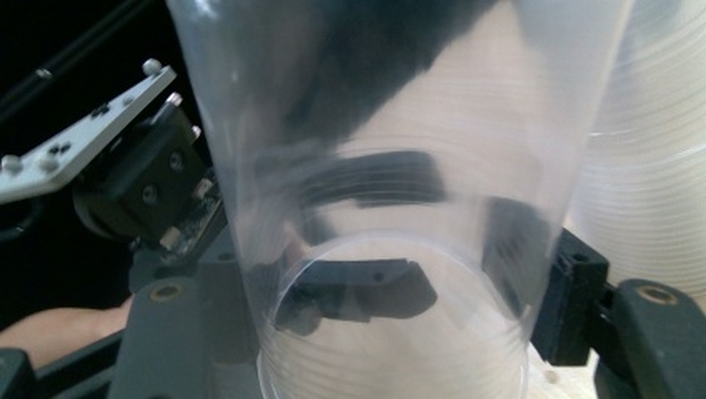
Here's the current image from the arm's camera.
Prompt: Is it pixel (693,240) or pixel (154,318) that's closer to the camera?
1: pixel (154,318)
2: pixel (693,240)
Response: 1

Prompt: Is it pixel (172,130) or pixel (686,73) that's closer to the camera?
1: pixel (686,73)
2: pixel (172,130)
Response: 1

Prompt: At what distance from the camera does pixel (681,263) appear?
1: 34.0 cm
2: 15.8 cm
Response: 2

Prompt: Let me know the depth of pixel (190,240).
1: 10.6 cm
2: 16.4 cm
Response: 2

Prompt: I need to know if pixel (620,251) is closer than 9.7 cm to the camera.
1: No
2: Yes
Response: 1

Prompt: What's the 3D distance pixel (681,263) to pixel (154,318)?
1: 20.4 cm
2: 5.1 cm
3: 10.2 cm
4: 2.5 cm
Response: 1

